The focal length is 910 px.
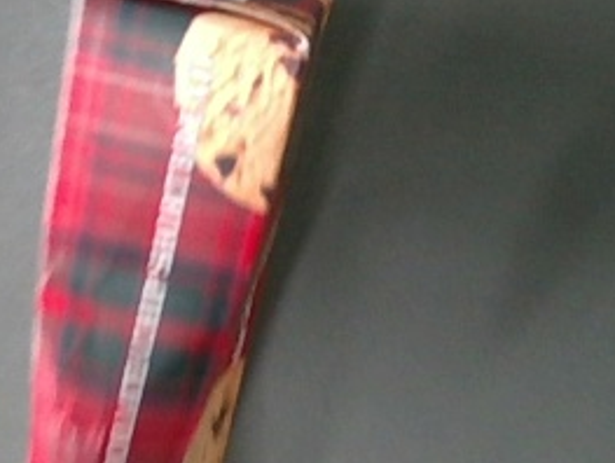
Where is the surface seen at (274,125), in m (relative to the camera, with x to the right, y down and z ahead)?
(-0.005, -0.016, 0.144)

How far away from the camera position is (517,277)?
0.850 feet

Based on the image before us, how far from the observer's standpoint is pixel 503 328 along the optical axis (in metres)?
0.264

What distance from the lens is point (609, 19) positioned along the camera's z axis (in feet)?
0.779

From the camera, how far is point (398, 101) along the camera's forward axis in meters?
0.244

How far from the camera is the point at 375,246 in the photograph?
25.7 cm

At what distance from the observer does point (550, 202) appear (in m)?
0.252

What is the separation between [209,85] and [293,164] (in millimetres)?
110

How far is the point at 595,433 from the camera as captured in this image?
10.70 inches

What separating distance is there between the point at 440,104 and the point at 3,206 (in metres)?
0.125

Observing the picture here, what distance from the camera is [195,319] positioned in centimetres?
15.4

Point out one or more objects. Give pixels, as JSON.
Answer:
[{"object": "plaid box", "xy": [160, 307]}]

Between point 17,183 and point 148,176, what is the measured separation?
0.120 m

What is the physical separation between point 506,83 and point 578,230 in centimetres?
4.6

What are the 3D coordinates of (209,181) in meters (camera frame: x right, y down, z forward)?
(-0.016, -0.008, 0.145)
